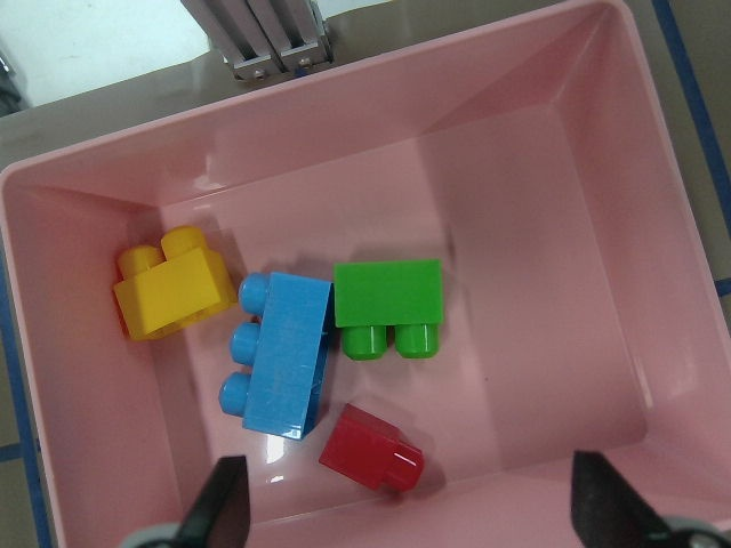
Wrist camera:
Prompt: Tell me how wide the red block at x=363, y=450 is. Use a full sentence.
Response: A gripper closing on the red block at x=363, y=450 needs an opening of about 1.5 in.

